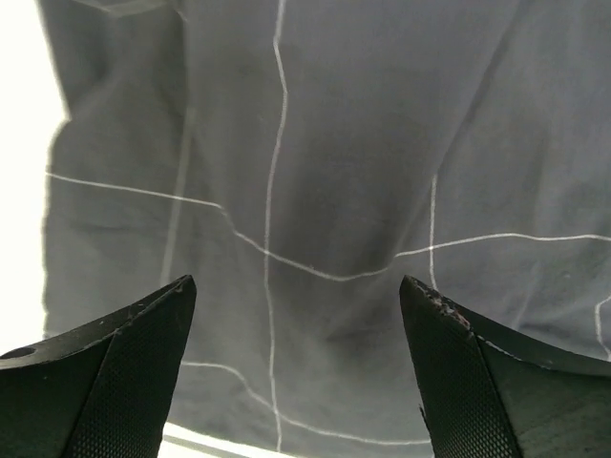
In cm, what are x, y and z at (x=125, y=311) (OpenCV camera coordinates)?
(-5.0, 2.2, 10.2)

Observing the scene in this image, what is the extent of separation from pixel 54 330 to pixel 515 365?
0.237 metres

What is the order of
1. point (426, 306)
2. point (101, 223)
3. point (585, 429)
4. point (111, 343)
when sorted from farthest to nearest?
point (101, 223)
point (426, 306)
point (111, 343)
point (585, 429)

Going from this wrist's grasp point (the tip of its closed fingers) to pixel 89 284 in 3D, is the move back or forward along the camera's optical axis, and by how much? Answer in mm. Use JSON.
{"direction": "forward", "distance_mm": 60}

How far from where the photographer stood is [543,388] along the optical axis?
2.42 inches

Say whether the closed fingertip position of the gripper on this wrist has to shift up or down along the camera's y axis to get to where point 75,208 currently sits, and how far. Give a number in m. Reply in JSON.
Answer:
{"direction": "up", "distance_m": 0.034}

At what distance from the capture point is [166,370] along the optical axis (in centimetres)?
11.8

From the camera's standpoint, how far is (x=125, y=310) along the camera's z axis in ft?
0.340

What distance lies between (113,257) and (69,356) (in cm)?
14.7

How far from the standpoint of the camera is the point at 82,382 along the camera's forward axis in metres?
0.073

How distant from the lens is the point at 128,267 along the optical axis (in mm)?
206

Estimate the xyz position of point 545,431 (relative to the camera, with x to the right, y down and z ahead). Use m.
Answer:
(0.041, 0.033, 0.062)

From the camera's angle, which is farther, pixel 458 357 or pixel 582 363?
pixel 458 357

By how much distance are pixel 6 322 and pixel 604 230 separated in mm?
314

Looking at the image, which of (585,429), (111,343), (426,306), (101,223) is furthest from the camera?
(101,223)

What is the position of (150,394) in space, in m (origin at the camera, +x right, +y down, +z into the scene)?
(-0.044, 0.046, 0.106)

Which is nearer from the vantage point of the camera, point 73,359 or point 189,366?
point 73,359

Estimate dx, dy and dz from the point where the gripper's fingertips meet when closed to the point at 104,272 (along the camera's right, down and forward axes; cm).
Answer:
(-10.8, 0.2, 5.8)

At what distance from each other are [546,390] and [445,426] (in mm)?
51

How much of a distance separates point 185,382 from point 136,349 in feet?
0.471

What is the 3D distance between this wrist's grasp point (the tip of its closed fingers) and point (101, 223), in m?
0.122

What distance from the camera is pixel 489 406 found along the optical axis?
0.260 feet

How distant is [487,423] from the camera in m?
0.080

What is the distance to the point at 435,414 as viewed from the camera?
110 millimetres

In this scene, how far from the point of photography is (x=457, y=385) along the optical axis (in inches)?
3.73

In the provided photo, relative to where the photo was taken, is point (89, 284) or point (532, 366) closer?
point (532, 366)

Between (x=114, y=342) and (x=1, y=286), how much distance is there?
17.4 centimetres
